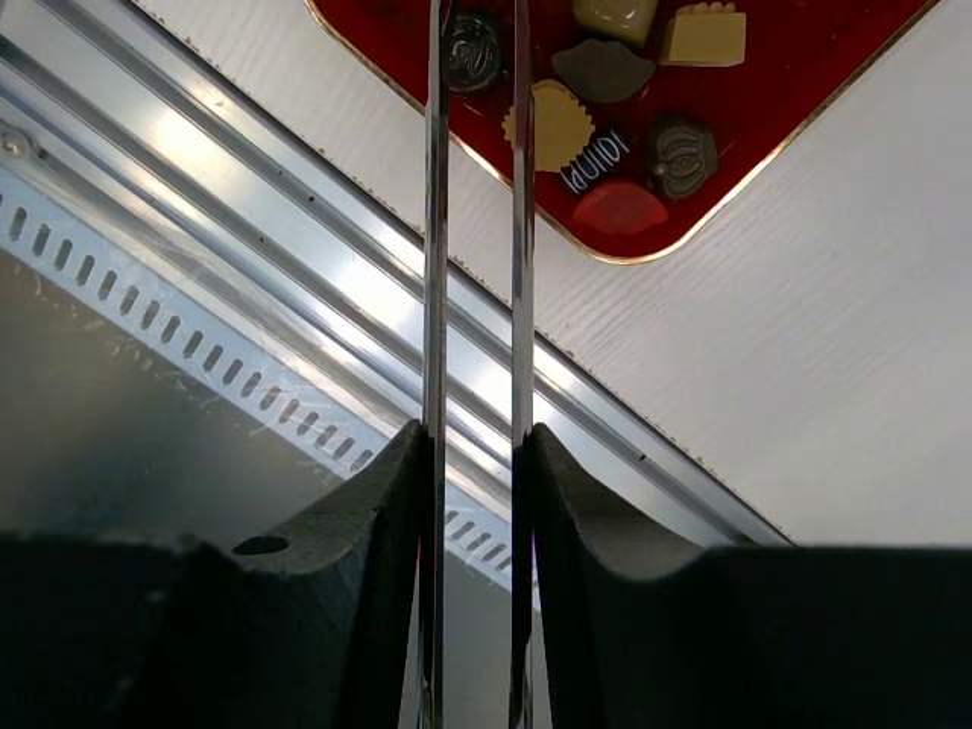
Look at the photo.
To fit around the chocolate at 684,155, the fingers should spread 2.3 cm.
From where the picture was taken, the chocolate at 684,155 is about 20.3 cm away.
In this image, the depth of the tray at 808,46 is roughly 19.6 cm.
